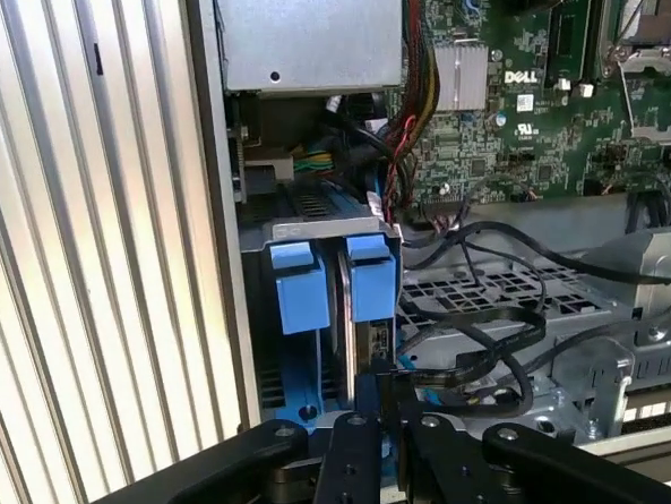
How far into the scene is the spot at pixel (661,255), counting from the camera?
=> around 12 in
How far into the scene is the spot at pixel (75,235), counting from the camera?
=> around 12 in
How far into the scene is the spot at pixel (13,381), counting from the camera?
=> around 13 in
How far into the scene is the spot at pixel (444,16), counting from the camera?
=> around 12 in
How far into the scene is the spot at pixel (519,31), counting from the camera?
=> around 12 in
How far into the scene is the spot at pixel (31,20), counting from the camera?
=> around 10 in
